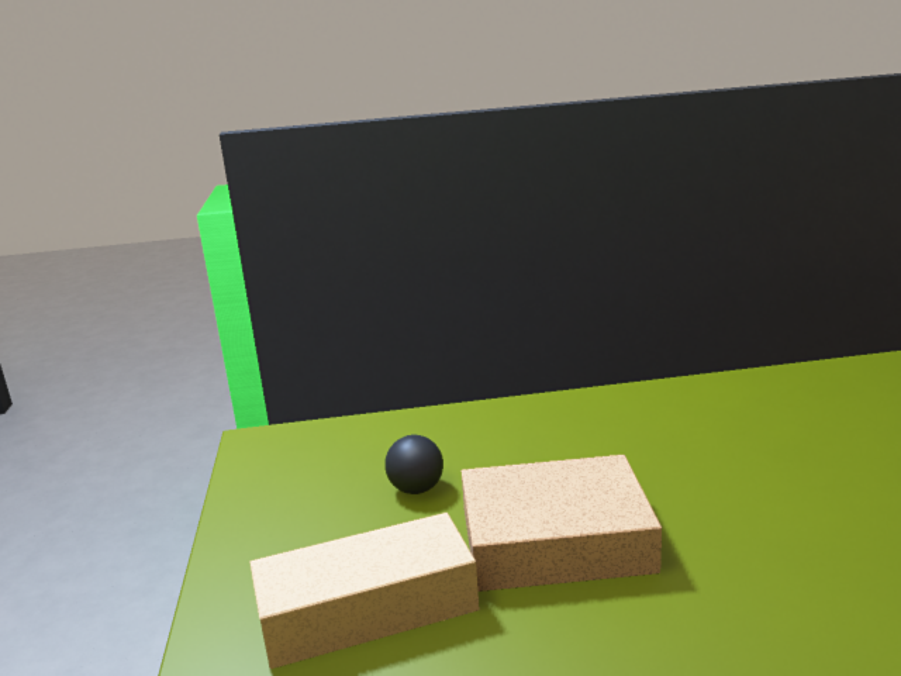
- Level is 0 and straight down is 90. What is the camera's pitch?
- 22 deg
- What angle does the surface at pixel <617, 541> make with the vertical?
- 0 deg
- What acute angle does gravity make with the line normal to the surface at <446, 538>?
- 0 deg
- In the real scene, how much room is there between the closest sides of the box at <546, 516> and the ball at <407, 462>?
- 1 inch
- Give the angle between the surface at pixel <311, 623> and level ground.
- 90 deg
